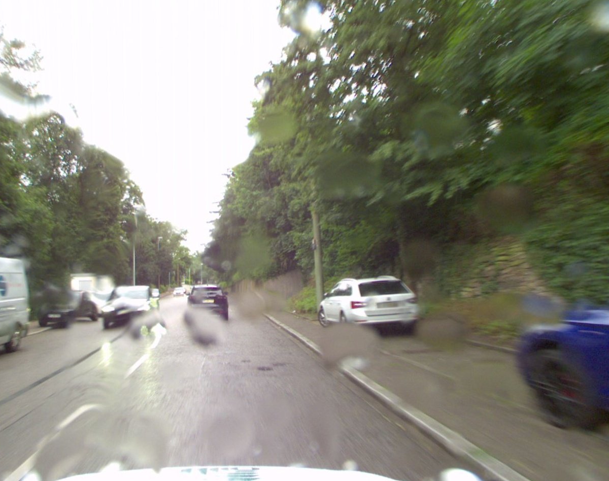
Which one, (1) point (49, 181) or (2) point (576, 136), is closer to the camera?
(2) point (576, 136)

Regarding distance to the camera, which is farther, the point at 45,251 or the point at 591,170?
the point at 45,251

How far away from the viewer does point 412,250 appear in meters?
18.1

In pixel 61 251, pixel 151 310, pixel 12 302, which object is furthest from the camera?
pixel 61 251

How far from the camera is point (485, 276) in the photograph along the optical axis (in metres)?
13.4

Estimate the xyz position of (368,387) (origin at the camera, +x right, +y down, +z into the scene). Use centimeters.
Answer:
(84, 208, 717)

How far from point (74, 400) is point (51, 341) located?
9025 mm

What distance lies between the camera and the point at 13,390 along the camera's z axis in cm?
671

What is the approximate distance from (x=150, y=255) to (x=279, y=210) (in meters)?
36.5

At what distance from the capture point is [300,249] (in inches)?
1121

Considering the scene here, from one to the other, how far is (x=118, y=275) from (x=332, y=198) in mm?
44609

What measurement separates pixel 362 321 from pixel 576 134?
5.55m

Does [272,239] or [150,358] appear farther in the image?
[272,239]

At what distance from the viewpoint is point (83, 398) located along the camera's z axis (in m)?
6.44

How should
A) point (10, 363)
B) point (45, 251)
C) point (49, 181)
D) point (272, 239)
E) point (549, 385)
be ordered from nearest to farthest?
point (549, 385) < point (10, 363) < point (45, 251) < point (272, 239) < point (49, 181)

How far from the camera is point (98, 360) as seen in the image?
9789 millimetres

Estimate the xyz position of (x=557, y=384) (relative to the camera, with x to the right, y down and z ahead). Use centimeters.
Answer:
(228, 134, 502)

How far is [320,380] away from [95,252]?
48.9 metres

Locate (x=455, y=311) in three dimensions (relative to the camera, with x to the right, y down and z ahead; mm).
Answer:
(3509, 1753, 12786)

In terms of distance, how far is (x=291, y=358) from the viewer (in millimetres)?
10087

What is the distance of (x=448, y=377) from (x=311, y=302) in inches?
576

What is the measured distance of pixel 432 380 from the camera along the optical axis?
726 centimetres

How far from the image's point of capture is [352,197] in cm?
1669
